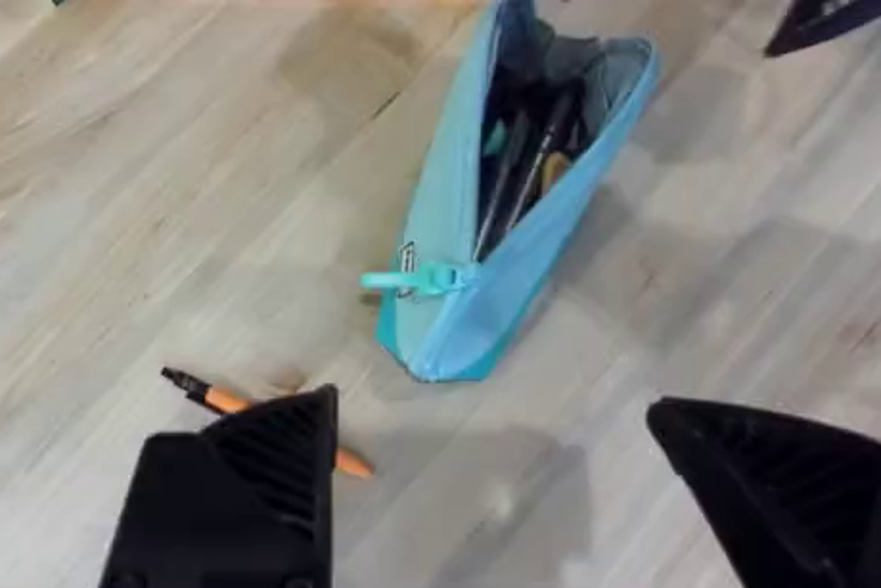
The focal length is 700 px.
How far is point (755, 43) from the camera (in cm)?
48.5
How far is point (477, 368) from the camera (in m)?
0.421
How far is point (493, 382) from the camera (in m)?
0.440
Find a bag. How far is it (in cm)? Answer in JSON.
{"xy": [454, 299], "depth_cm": 36.1}
